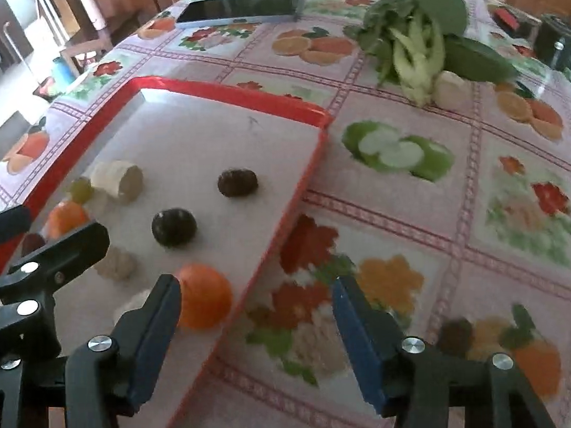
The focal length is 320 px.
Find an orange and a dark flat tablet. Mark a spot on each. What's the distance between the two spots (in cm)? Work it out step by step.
Orange: at (204, 294), depth ≈ 15.9 cm
Dark flat tablet: at (239, 4), depth ≈ 38.1 cm
Offset in the image plane ≈ 31.0 cm
Depth offset = 38.1 - 15.9 = 22.2 cm
Total distance = sqrt(offset in the image plane^2 + depth offset^2) = sqrt(31.0^2 + 22.2^2) = 38.1 cm
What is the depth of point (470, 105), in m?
0.231
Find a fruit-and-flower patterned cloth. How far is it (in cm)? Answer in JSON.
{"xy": [491, 189], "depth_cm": 18.6}
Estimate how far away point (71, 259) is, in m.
0.114
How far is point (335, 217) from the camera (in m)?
0.200
